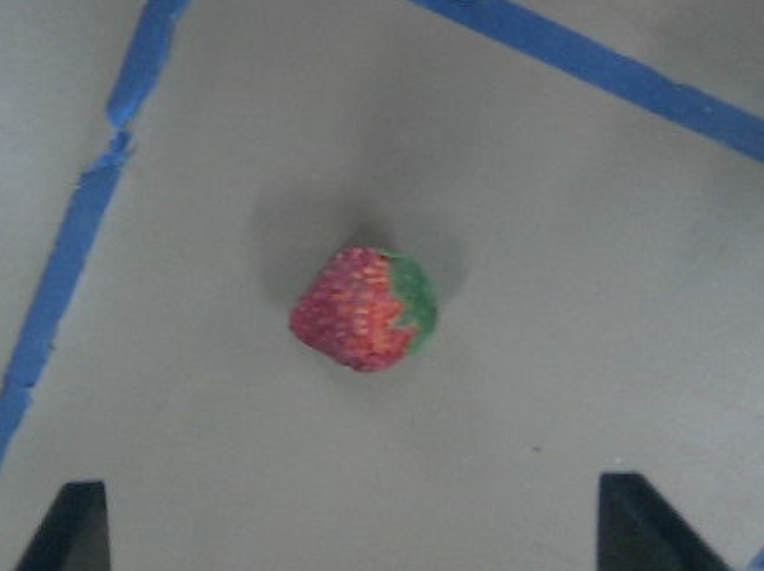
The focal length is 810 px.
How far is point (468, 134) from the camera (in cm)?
21.0
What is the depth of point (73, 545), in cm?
12.4
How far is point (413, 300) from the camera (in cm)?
19.9
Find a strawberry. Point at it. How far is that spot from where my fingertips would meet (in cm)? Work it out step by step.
Where the fingertips would meet: pixel (348, 495), depth ≈ 16.0 cm
Strawberry: pixel (366, 312), depth ≈ 19.7 cm
Forward = object depth - fingertip depth = 19.7 - 16.0 = 3.7 cm
Right of the fingertips ≈ 0.7 cm
Down from the fingertips ≈ -3.2 cm
Straight-line distance = √(forward² + right² + down²) = √(3.7² + 0.7² + (-3.2)²) = 4.9 cm
